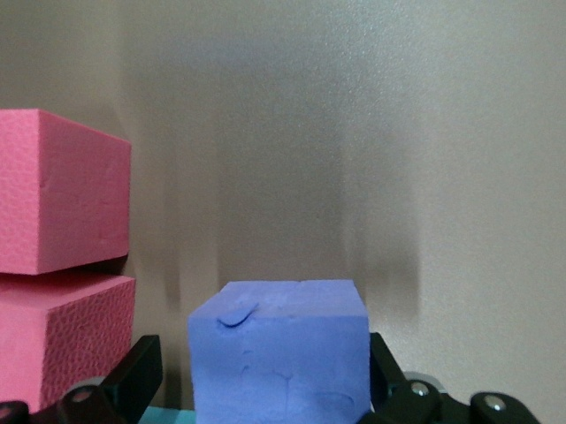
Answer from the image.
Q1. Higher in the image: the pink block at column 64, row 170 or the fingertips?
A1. The pink block at column 64, row 170

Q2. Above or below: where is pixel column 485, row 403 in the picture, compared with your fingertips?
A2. Below

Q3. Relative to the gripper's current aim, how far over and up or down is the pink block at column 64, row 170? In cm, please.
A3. Left 7.6 cm / up 8.0 cm

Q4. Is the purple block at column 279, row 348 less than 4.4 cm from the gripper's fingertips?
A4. No

